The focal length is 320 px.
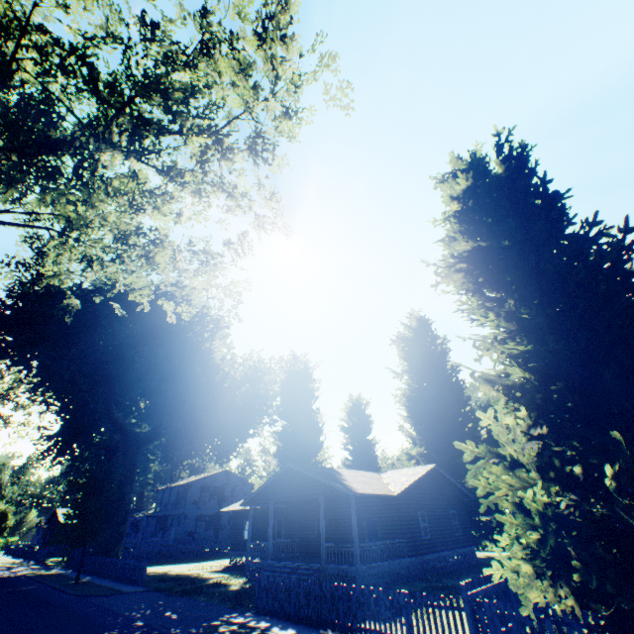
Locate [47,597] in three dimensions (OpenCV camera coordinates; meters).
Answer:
(-15.53, 16.15, 18.23)

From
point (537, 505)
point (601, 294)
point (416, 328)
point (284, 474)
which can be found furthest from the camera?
point (416, 328)

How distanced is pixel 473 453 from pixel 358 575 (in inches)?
515

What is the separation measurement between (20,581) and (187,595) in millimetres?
18464

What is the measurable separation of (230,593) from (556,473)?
18414 millimetres

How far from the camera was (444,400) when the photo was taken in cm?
3325

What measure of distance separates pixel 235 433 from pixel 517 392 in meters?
30.9

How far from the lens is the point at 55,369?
30797 mm

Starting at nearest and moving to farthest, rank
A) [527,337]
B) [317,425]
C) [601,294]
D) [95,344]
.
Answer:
[601,294] → [527,337] → [95,344] → [317,425]

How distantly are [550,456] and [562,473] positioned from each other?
43 centimetres

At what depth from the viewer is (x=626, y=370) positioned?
24.4 feet

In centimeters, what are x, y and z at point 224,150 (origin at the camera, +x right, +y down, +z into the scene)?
(-191, -345, 655)

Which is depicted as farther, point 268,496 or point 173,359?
point 173,359

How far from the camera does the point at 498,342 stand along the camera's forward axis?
9391 millimetres

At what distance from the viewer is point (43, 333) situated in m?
26.0

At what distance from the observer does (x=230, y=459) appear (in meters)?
36.0

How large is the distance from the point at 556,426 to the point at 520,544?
2.95 metres

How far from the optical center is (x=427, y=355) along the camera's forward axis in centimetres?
3706

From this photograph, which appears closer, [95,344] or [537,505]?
[537,505]

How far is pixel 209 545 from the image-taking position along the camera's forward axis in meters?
38.5

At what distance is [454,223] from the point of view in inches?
450

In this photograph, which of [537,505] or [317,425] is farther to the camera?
[317,425]

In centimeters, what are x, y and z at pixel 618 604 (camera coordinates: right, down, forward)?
(600, 572, 630)
